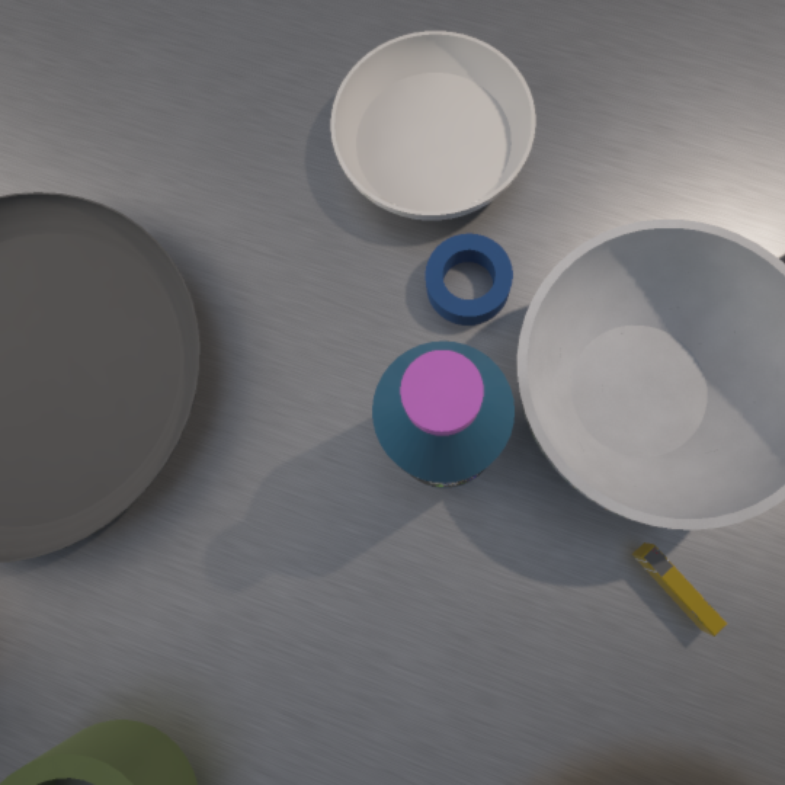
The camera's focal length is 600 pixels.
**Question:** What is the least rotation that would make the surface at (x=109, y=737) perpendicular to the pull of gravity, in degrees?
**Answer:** 90

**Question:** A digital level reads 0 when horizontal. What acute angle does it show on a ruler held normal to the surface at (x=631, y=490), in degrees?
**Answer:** 34

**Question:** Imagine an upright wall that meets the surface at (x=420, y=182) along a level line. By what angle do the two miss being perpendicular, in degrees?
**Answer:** 0

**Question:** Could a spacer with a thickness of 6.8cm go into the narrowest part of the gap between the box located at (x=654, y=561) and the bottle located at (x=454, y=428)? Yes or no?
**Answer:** yes

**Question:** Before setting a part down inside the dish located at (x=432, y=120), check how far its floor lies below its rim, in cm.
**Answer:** 2.2

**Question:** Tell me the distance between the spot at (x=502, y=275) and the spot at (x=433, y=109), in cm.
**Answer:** 12.9

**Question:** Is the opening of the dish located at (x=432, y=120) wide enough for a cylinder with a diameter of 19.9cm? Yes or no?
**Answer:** no

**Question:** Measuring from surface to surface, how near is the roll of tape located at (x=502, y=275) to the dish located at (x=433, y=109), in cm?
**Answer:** 1.1

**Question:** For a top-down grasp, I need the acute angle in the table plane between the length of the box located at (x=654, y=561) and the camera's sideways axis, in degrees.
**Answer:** 50

